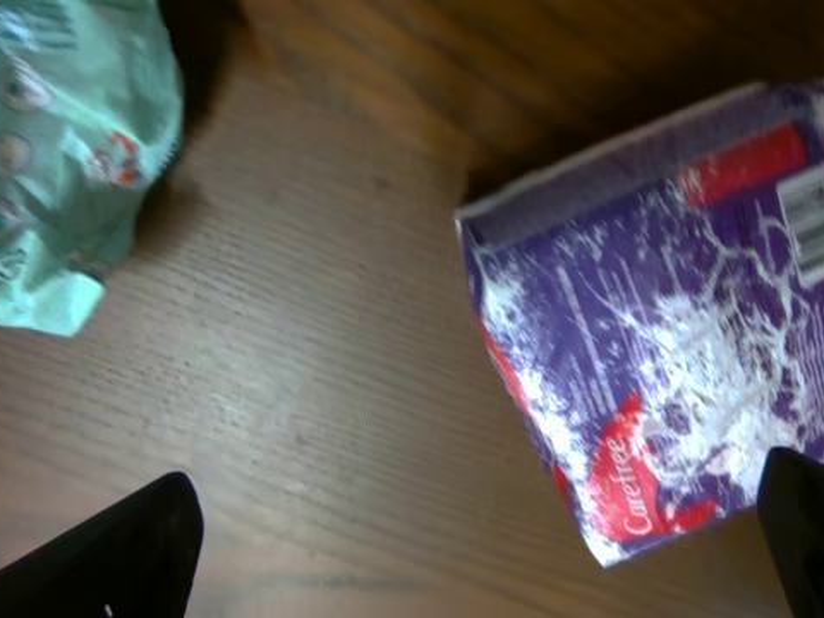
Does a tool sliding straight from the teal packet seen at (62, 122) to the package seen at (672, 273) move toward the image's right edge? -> Yes.
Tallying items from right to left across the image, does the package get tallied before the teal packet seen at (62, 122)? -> Yes.
